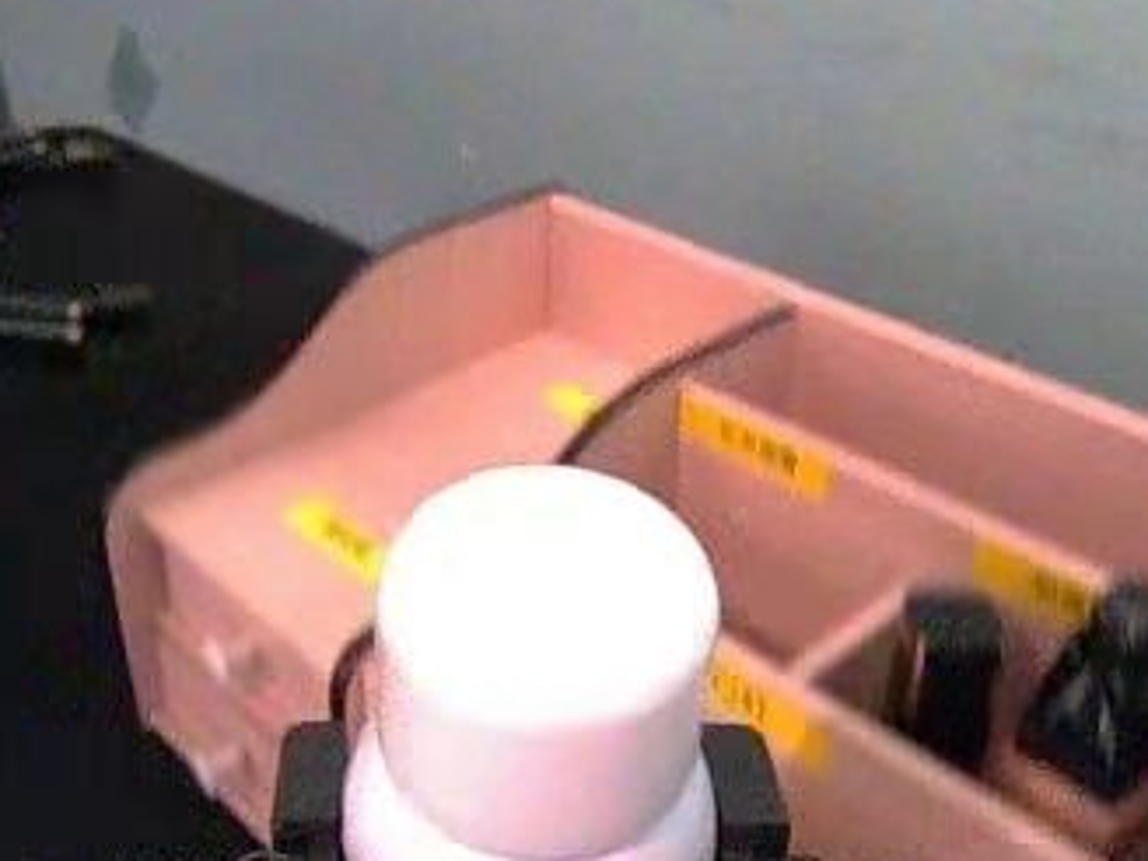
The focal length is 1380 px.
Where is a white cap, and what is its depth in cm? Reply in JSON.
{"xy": [544, 600], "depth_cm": 12.5}
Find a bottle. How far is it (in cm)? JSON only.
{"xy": [526, 785], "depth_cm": 12.2}
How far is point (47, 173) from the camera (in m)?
0.513
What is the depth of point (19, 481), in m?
0.583
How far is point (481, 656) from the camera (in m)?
0.121
